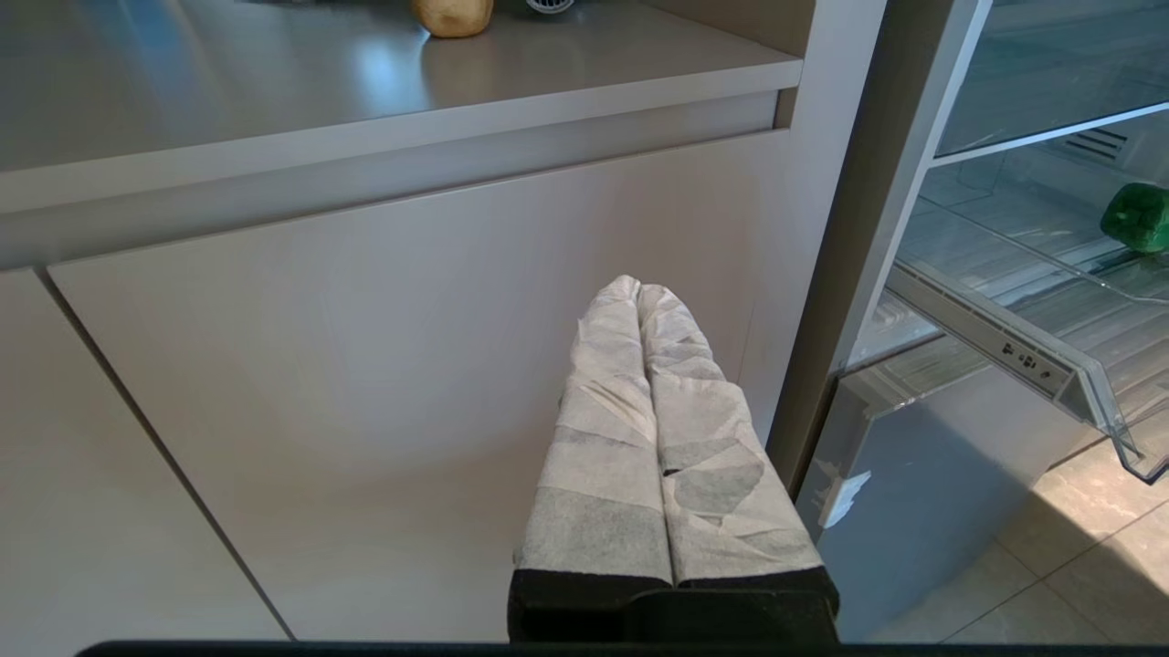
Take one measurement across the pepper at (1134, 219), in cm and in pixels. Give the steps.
Physical size ≈ 8.6 cm
Endpoints: (1134, 182), (1134, 252)
Size in the image = 252 − 182 = 70 px
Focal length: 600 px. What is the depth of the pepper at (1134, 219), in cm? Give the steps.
Depth = focal length × physical size / size in the image = 600 × 8.6 / 70 = 73.7 cm
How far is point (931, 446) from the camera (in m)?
0.676
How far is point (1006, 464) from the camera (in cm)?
86.7
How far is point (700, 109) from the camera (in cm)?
35.9
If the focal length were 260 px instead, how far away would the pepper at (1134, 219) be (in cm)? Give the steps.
Depth = focal length × physical size / size in the image = 260 × 8.6 / 70 = 31.9 cm
